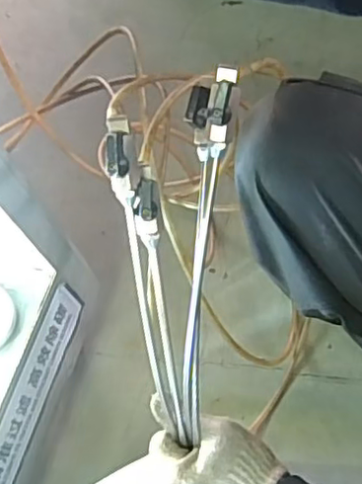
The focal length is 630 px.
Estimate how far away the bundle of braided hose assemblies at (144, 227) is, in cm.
49.2
